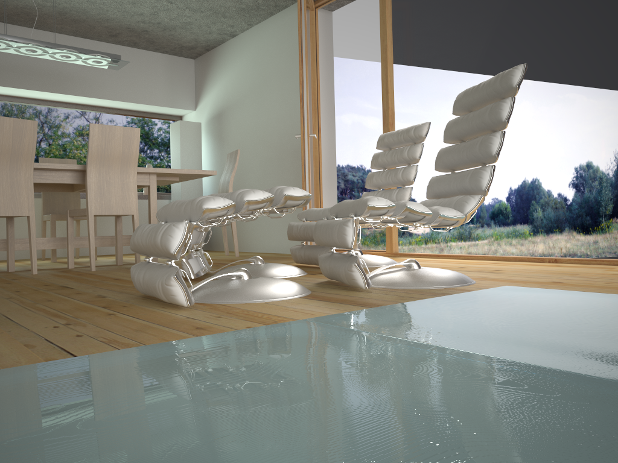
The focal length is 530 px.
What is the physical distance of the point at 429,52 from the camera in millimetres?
4147

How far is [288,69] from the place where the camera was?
5310 mm

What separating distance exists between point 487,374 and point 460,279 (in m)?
1.41

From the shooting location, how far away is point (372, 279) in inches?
94.5

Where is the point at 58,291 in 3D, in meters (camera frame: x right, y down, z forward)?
(-1.16, 0.35, 2.48)

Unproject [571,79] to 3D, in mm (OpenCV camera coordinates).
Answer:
(1621, -837, 3300)

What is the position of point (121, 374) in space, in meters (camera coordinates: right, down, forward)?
(-0.36, 0.30, 1.02)

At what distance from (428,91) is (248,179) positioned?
2.44 metres

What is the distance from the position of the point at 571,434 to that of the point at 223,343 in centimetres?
80

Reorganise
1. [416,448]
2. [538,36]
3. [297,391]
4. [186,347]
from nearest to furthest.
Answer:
[416,448], [297,391], [186,347], [538,36]

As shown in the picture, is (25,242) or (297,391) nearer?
(297,391)

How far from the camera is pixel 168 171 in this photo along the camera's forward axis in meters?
4.22

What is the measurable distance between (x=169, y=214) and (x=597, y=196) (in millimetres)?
2507

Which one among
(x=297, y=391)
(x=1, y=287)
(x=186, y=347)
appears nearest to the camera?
(x=297, y=391)

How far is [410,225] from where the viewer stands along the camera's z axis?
8.17ft

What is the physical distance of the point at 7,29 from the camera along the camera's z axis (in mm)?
5542

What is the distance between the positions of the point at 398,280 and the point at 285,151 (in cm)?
325

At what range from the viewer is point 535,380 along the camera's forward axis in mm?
918

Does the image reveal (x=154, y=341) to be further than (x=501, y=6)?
No

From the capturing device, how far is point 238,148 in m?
6.06

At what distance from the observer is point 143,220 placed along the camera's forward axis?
6.39 metres

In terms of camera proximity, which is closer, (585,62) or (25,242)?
(585,62)

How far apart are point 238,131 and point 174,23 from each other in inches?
51.6
